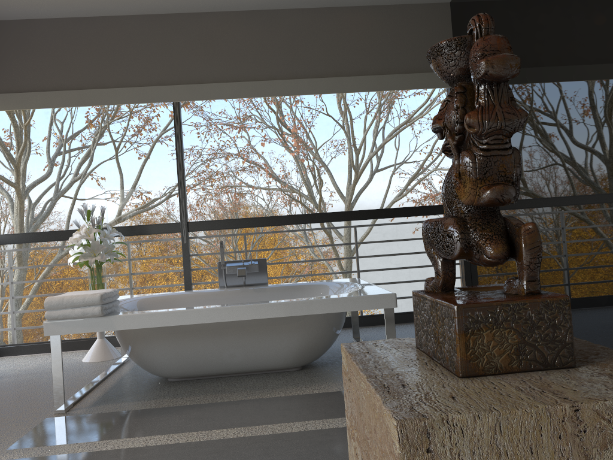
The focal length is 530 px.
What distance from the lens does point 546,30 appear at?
3.41 metres

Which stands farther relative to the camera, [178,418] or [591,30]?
[591,30]

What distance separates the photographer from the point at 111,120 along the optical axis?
18171 millimetres

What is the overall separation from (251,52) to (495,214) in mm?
4653

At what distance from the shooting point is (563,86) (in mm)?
3275

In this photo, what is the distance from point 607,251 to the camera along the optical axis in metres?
2.95

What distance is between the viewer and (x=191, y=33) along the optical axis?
192 inches

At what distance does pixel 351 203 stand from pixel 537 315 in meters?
17.3

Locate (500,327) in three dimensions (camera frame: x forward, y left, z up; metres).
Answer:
(0.53, -0.19, -0.10)

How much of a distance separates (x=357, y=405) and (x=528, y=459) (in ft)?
0.75

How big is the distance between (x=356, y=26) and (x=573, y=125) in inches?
97.2

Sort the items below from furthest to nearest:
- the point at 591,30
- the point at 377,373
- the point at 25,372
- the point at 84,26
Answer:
1. the point at 84,26
2. the point at 25,372
3. the point at 591,30
4. the point at 377,373

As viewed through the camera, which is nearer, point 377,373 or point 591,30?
point 377,373

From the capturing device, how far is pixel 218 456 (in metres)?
2.14

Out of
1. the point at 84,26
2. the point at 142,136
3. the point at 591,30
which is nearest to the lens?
the point at 591,30

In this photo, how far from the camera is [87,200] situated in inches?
267

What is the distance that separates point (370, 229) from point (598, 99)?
15.9 metres

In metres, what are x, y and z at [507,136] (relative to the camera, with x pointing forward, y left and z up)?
(0.55, -0.21, 0.09)

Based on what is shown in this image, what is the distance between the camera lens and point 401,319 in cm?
496

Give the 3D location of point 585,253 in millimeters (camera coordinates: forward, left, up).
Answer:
(3158, -1661, -169)

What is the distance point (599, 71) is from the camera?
2.91 metres

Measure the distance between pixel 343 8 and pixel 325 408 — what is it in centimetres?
377

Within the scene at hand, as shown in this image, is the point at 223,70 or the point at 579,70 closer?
the point at 579,70
